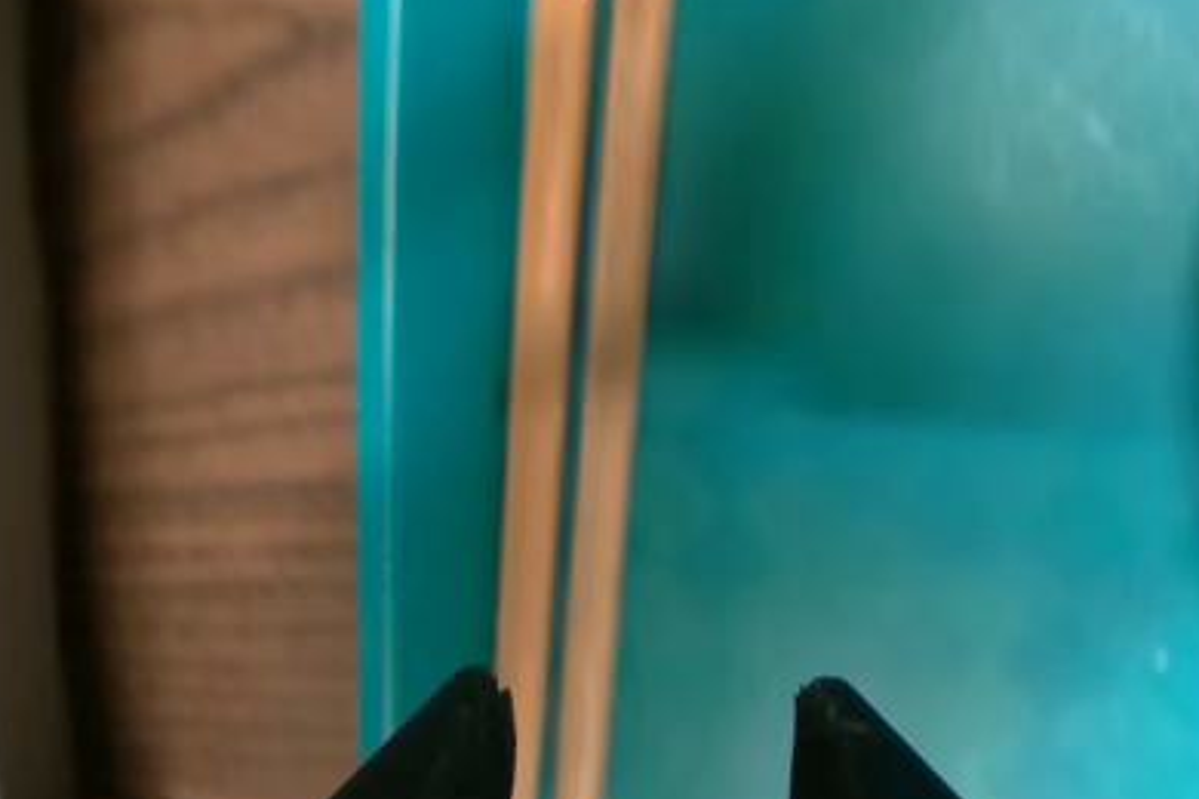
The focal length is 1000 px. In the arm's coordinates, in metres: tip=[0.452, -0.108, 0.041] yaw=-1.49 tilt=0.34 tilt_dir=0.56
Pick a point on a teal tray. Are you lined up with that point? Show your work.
Teal tray: at (1052, 23)
Spot straight below the gripper: (698, 565)
Offset right in the picture ~ 0.041 m
Offset up in the picture ~ 0.070 m
Picture right, in the arm's axes = (cos(yaw), sin(yaw)) = (cos(-1.49), sin(-1.49)) = (0.081, -0.997)
Picture up, in the arm's axes = (-sin(yaw), cos(yaw)) = (0.997, 0.081)
Move = offset right * picture right + offset up * picture up = 0.041 * (0.081, -0.997) + 0.070 * (0.997, 0.081) = (0.073, -0.035) m
Target = tip + move = (0.452, -0.108) + (0.073, -0.035) = (0.525, -0.143) m
Length of the move = sqrt(0.073**2 + (-0.035)**2) = 0.081 m
Lined up (within 0.02 m)? 0.081 >= 0.02, so no
